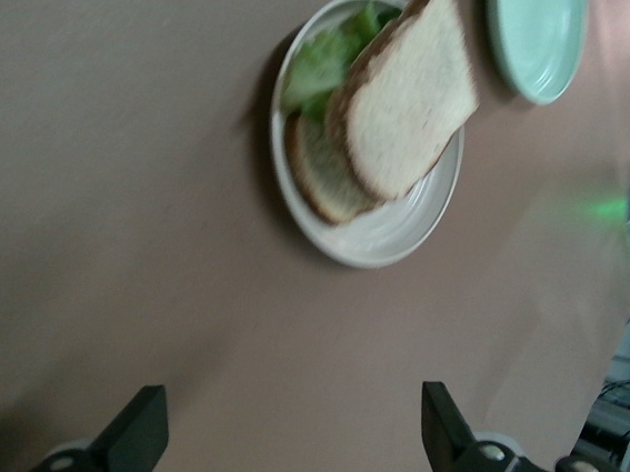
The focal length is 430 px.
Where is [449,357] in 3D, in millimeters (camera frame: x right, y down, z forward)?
(148, 133, 471)

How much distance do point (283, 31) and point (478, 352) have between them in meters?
0.414

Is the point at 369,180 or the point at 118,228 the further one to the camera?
the point at 369,180

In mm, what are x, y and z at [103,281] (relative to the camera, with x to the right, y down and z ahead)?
(-118, 25, 243)

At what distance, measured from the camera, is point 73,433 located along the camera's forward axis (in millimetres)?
243

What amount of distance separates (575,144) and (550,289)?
0.215 m

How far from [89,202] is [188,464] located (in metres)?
0.184

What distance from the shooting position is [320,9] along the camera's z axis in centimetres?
31.1

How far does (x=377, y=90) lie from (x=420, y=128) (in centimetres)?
4.9

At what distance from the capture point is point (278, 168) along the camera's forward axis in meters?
0.280

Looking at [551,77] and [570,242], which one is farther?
[570,242]

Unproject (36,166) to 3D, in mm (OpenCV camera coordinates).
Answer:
(-140, -35, 217)

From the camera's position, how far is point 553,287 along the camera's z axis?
624 millimetres

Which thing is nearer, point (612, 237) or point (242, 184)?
point (242, 184)

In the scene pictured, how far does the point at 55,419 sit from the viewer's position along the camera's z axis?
236 mm

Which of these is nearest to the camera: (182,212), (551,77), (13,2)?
(13,2)

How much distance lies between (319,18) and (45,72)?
17.1cm

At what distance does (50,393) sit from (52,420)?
0.050ft

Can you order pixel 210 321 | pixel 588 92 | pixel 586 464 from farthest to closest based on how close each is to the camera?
pixel 588 92
pixel 210 321
pixel 586 464

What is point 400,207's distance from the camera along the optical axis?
1.233ft

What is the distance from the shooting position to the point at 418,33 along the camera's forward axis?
0.899 feet

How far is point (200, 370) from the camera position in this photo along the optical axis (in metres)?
0.287

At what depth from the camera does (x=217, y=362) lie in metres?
0.294
